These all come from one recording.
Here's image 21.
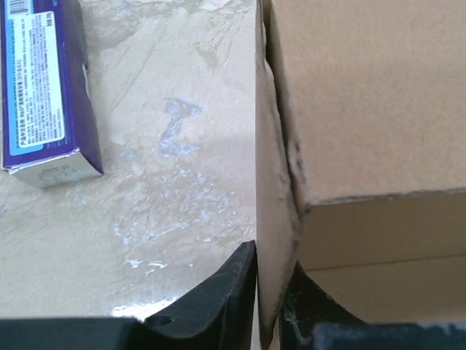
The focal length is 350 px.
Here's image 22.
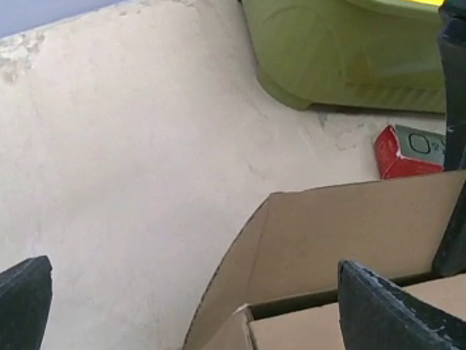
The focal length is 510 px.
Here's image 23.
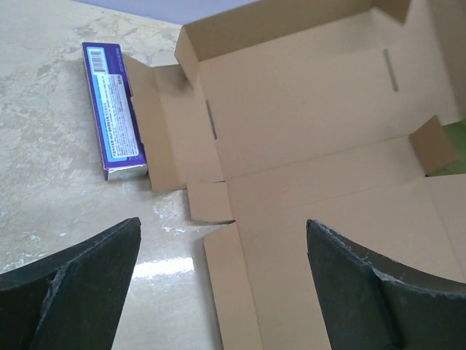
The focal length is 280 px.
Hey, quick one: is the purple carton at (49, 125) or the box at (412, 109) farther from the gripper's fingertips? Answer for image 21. the purple carton
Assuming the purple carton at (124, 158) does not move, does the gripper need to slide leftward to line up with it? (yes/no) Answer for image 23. yes
